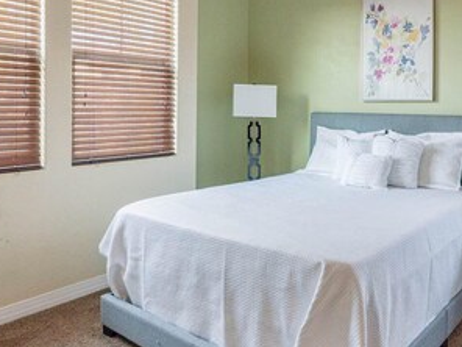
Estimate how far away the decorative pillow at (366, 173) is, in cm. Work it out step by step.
Edges: (343, 170), (390, 170)
Physical size ≈ 33.7 cm
Size in the image = 390 − 343 = 47 px
Focal length ≈ 450 px
Depth = focal length × physical size / size in the image = 450 × 33.7 / 47 = 322.7 cm
